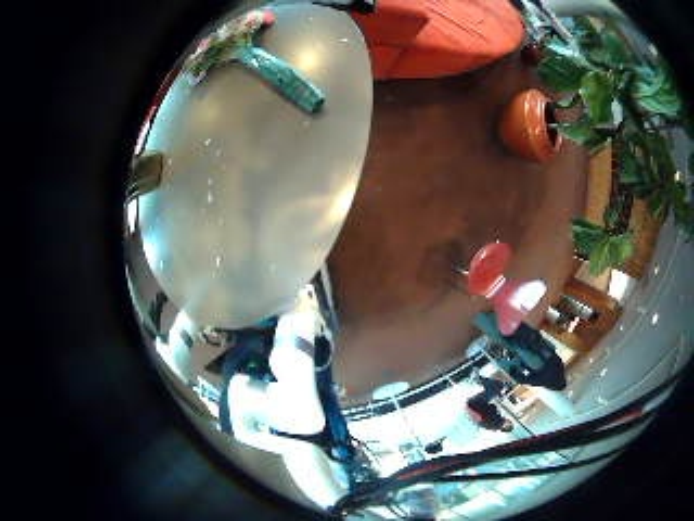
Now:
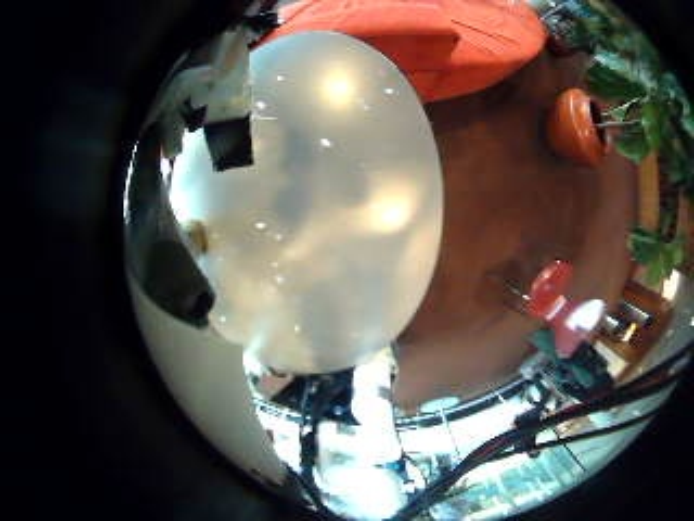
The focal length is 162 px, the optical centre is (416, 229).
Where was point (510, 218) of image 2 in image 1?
[455, 200]
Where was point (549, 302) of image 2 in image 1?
[489, 280]
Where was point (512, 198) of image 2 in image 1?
[458, 182]
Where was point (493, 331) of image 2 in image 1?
[438, 312]
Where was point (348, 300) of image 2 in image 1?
[269, 224]
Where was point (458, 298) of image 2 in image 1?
[402, 276]
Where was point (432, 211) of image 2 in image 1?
[360, 136]
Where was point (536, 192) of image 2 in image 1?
[482, 179]
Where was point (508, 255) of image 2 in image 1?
[452, 236]
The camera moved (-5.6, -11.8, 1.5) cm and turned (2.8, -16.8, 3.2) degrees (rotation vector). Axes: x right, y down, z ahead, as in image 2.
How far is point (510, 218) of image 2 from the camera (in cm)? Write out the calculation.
Same point in image 1: (455, 200)
Lens distortion: too large to triangulate
Depth by eye ~ 116.2 cm
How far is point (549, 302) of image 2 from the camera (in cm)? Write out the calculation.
Same point in image 1: (489, 280)
Lens distortion: too large to triangulate
Depth by eye ~ 91.2 cm
